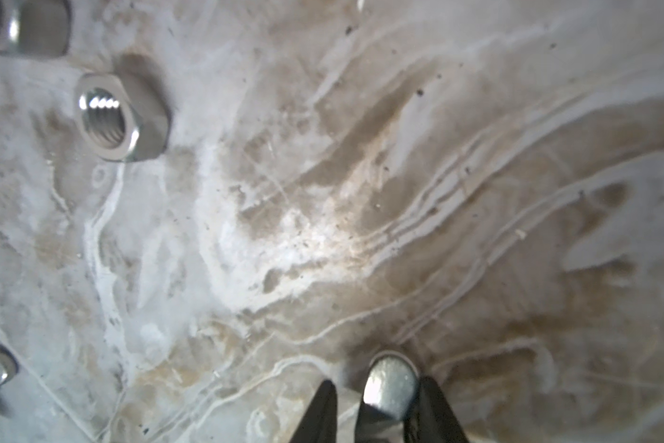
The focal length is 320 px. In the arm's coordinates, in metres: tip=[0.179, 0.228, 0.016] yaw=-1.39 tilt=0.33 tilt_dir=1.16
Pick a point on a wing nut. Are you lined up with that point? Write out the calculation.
Wing nut: at (390, 395)
Going straight down, the gripper lands at: (379, 396)
Gap right in the image ≈ 0.002 m
Gap up in the image ≈ 0.001 m
Image right, in the arm's axes = (cos(yaw), sin(yaw)) = (cos(-1.39), sin(-1.39)) = (0.180, -0.984)
Image up, in the arm's axes = (-sin(yaw), cos(yaw)) = (0.984, 0.180)
Move = gap right × image right + gap up × image up = 0.002 × (0.180, -0.984) + 0.001 × (0.984, 0.180) = (0.001, -0.002) m
Target = tip + move = (0.179, 0.228) + (0.001, -0.002) = (0.180, 0.226) m
Length of the move = √(0.001² + (-0.002)²) = 0.002 m
Lined up (within 0.02 m)? 0.002 < 0.02, so yes
